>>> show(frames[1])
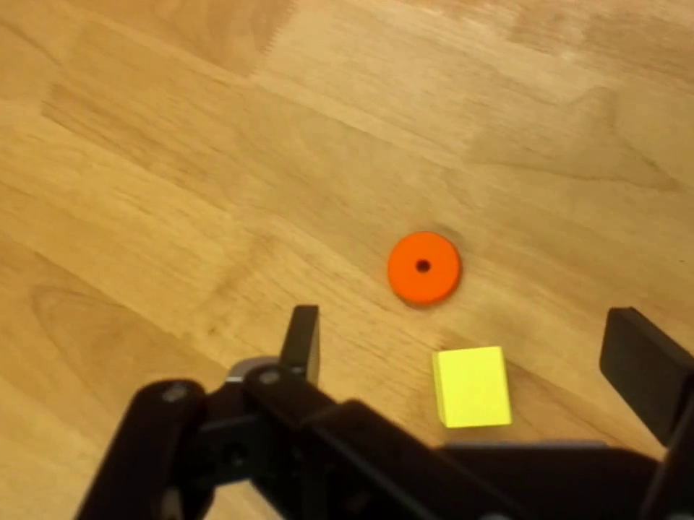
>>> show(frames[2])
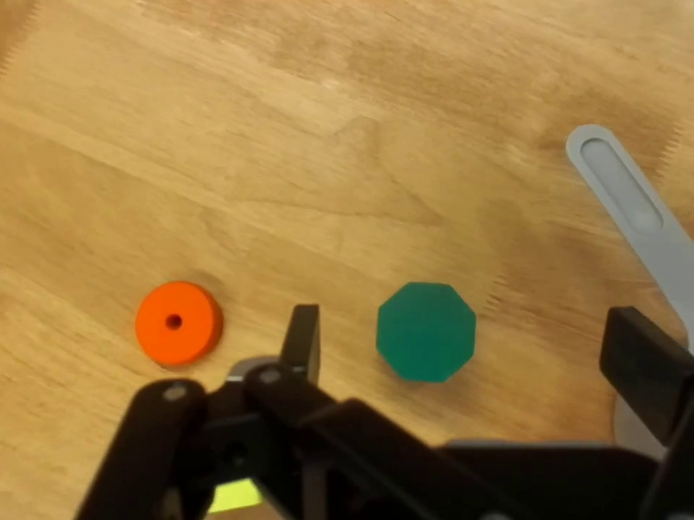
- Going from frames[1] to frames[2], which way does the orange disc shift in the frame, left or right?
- left
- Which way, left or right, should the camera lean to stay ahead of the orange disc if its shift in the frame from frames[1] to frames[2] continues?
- left
